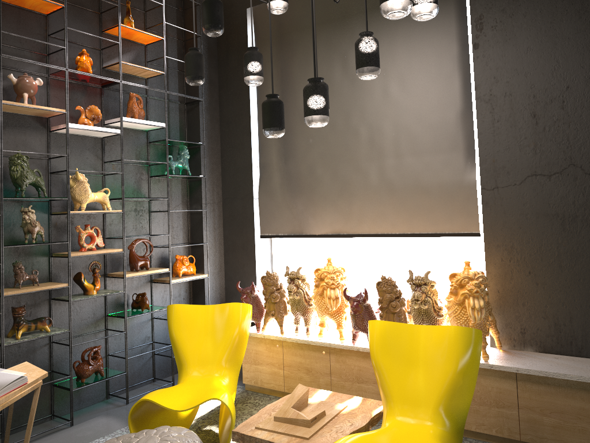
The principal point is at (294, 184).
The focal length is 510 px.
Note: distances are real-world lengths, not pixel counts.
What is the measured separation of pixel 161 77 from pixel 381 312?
3.17m

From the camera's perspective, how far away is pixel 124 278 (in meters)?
4.31

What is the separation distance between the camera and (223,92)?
5.51 m

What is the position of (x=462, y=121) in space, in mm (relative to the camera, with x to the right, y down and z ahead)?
(1331, -499, 4038)

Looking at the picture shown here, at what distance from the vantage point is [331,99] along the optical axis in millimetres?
4724

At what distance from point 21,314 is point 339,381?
2.39 m

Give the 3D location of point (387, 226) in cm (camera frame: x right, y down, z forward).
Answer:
(79, 36, 438)

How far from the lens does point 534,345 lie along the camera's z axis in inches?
138

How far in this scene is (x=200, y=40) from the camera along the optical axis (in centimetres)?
526

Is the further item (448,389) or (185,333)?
(185,333)

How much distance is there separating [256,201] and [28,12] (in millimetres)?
2607

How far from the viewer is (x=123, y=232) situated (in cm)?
433

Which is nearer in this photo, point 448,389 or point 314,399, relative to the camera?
point 448,389

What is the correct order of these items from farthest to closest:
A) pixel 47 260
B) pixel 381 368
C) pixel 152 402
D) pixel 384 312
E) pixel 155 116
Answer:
pixel 155 116
pixel 47 260
pixel 384 312
pixel 152 402
pixel 381 368

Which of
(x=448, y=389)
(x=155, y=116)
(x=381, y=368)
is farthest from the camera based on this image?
(x=155, y=116)

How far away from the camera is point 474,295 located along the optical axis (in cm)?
326

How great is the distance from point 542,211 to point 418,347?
1371 mm

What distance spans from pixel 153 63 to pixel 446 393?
398 centimetres

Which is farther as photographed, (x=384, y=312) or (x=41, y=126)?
(x=41, y=126)

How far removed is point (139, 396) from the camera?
14.6 feet

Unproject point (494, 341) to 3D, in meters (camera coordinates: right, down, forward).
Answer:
(1.43, 1.12, 3.65)

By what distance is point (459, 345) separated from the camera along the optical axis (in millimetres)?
2729

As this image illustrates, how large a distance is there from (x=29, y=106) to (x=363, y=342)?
120 inches
